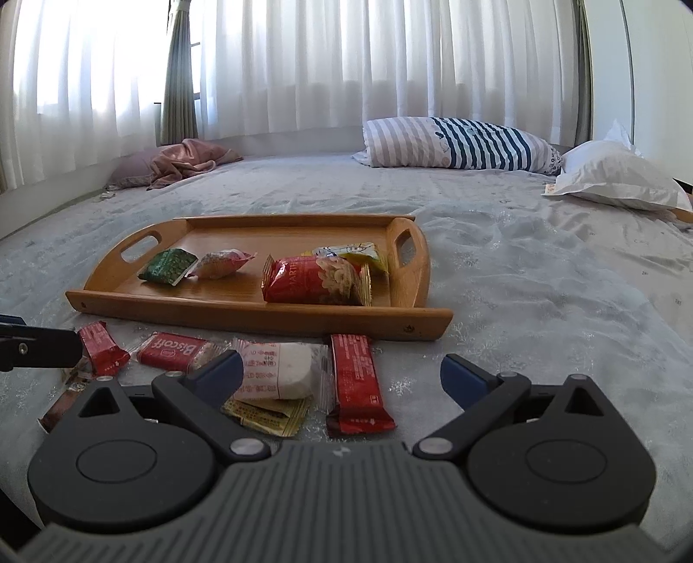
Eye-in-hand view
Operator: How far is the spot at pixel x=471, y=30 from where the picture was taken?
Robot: 1253 mm
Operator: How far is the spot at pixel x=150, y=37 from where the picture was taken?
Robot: 1159 mm
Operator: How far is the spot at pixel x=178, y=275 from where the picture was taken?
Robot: 301 mm
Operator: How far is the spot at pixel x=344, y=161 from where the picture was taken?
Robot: 1303 mm
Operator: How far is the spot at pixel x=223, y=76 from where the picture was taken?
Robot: 1507 mm
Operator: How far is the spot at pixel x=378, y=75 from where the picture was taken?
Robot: 1453 mm
